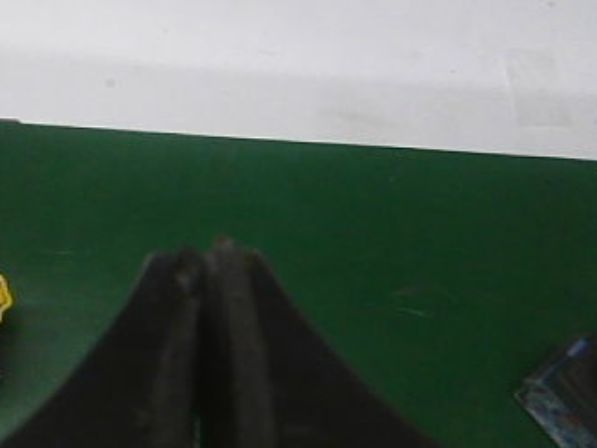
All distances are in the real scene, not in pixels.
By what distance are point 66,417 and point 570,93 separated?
449mm

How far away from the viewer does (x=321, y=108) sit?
447mm

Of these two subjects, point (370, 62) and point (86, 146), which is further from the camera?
point (370, 62)

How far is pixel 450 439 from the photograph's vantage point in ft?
1.084

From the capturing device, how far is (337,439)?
7.7 centimetres

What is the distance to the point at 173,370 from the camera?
8.8 cm

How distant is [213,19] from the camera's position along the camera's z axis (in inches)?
17.80

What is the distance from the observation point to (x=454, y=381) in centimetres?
33.8

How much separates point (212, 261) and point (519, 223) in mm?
269

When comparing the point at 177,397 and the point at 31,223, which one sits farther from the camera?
the point at 31,223

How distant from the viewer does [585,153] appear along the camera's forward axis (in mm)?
475

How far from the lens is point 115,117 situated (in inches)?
16.43

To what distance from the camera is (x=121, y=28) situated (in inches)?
17.16

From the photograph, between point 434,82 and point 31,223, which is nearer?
point 31,223

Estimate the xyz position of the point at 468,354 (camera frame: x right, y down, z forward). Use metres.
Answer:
(0.061, 0.046, 0.344)

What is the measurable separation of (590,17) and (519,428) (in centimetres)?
27.0

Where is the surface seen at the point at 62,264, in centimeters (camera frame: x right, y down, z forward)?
(-8.4, 1.5, 31.8)

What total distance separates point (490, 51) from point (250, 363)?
1.395 ft

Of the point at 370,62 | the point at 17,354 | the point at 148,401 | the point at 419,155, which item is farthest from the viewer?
the point at 370,62

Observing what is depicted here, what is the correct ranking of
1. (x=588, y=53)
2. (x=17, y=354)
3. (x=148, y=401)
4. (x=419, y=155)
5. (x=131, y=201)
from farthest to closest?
(x=588, y=53), (x=419, y=155), (x=131, y=201), (x=17, y=354), (x=148, y=401)

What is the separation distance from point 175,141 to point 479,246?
0.410ft

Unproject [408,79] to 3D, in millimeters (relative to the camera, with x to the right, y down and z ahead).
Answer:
(57, -75, 467)

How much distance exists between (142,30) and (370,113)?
12.3 cm
